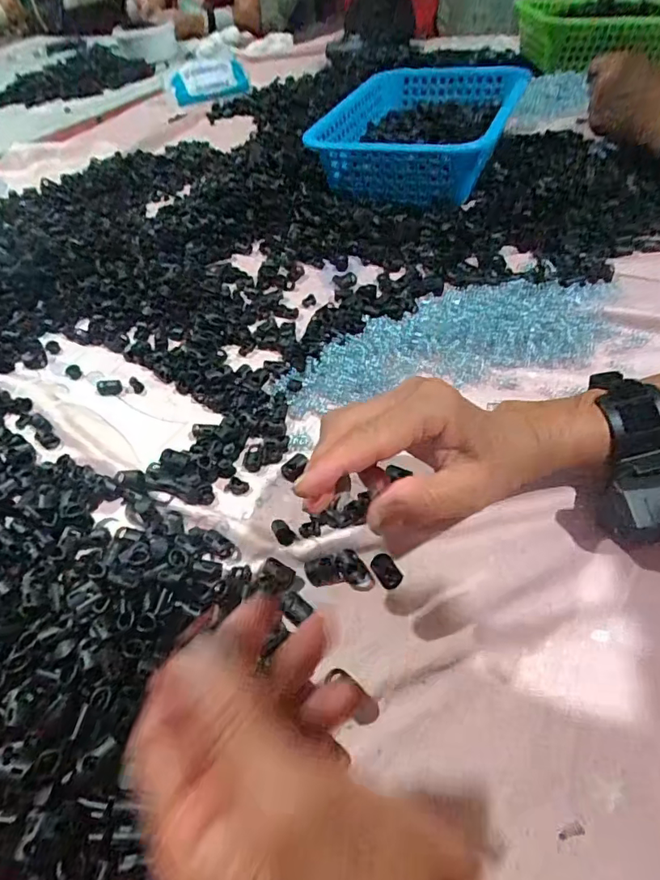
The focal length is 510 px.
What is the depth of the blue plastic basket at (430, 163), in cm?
67.1
